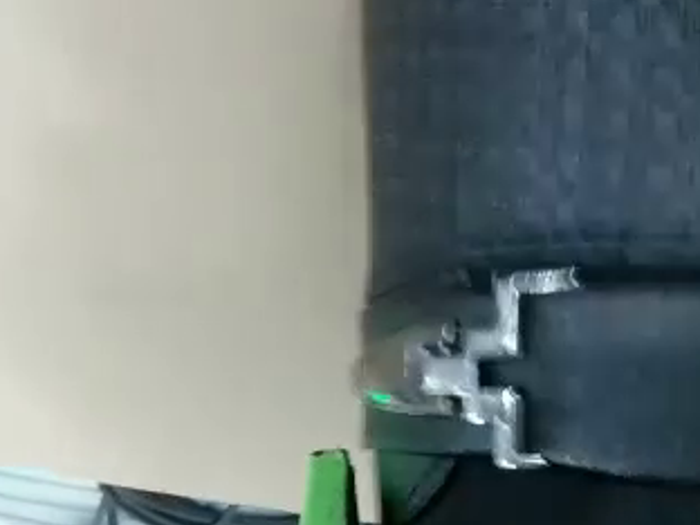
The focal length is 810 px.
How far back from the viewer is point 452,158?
11.0cm

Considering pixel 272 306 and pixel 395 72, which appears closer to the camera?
pixel 395 72

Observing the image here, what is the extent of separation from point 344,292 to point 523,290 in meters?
0.103

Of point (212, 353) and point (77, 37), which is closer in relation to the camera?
point (77, 37)

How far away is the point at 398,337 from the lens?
11.2 centimetres

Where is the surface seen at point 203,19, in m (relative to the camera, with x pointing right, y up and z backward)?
(-0.029, 0.049, -0.157)

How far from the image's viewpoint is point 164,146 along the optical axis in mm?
177

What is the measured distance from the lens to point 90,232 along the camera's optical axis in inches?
7.61

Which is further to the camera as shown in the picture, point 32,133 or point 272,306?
point 272,306

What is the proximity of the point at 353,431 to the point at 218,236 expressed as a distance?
0.256 ft

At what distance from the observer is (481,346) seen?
103 millimetres

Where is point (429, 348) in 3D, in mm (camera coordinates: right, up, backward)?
(10, -11, -106)

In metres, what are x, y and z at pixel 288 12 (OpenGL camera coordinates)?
(-0.012, 0.049, -0.155)

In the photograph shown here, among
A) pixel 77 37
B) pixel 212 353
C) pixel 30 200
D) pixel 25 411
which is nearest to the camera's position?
pixel 77 37

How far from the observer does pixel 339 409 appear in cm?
22.9

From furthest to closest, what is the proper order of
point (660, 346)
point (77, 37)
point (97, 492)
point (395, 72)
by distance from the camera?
point (97, 492)
point (77, 37)
point (395, 72)
point (660, 346)

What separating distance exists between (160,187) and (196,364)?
59 millimetres

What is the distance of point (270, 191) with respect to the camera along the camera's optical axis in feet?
0.600

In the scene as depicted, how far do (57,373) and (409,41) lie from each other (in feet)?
0.524

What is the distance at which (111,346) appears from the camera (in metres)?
0.220

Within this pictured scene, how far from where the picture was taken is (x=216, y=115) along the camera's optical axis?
0.171 metres

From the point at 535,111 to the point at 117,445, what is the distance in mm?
192

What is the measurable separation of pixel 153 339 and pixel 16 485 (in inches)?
15.14
